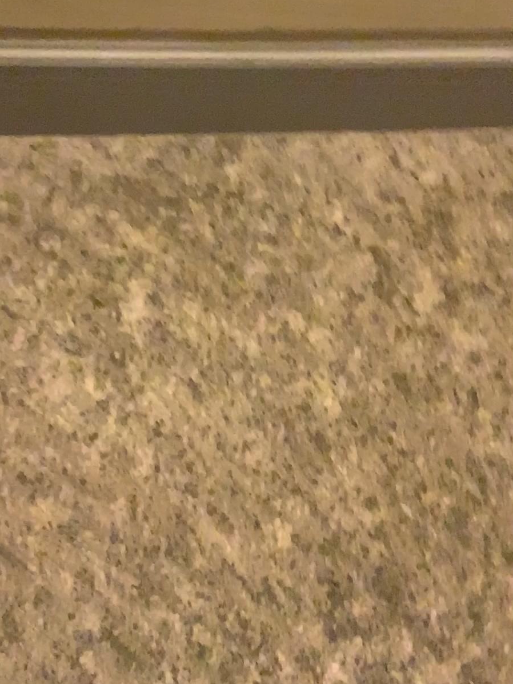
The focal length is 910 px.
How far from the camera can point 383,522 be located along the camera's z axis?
192 cm

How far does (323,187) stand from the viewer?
290 cm

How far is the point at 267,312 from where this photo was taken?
2.41m

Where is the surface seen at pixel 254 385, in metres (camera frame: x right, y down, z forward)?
(0.00, 0.10, 2.19)

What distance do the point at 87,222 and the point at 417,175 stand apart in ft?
3.66

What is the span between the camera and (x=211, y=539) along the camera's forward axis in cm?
185

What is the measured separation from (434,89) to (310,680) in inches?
83.0

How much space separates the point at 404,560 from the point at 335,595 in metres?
0.17

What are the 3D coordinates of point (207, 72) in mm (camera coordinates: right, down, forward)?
(-160, -881, 2920)

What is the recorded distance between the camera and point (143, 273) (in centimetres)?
249

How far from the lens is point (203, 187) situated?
2.83 m

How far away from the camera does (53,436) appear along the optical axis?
2.01 metres

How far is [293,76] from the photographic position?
2981 millimetres

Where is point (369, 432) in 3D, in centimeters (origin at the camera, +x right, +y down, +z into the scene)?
(26, 20, 211)

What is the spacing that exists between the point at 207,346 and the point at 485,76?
5.01 feet

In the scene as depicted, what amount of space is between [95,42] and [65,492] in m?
1.55

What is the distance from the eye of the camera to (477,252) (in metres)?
2.71

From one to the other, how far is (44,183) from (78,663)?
62.6 inches
